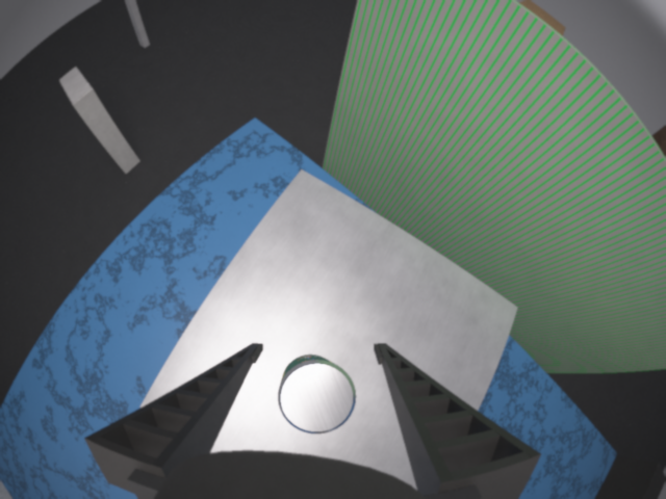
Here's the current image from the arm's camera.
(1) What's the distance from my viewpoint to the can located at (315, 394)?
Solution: 24.0 centimeters
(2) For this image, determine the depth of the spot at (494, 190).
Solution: 54.0 centimeters
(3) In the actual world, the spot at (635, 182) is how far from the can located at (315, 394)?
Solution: 56.4 centimeters
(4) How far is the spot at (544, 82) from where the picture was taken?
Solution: 30.3 centimeters
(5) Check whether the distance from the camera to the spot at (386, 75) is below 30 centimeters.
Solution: No
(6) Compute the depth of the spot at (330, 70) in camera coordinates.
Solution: 152.1 centimeters
